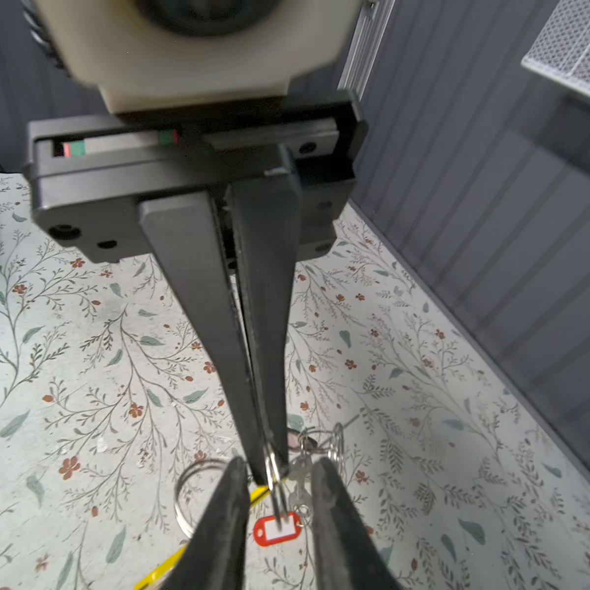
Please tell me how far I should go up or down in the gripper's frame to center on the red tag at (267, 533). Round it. Move 26 centimeters down.
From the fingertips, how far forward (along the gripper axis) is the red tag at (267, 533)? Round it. It's 12 centimeters.
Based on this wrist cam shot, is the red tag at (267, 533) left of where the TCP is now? yes
